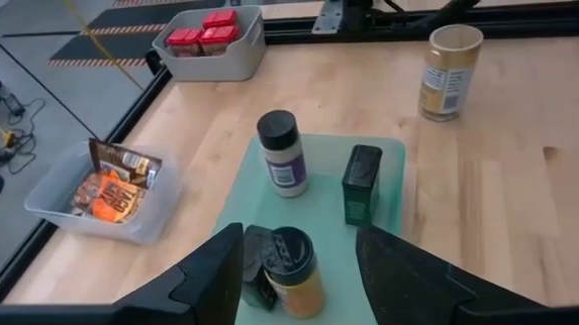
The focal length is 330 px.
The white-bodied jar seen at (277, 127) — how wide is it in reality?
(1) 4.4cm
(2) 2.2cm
1
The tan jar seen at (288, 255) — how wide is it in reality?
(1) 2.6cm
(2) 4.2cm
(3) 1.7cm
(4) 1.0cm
2
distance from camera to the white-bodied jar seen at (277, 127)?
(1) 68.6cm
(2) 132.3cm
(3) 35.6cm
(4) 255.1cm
3
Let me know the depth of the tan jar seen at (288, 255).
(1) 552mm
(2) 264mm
2
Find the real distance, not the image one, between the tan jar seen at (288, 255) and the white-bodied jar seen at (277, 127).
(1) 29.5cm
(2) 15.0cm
2
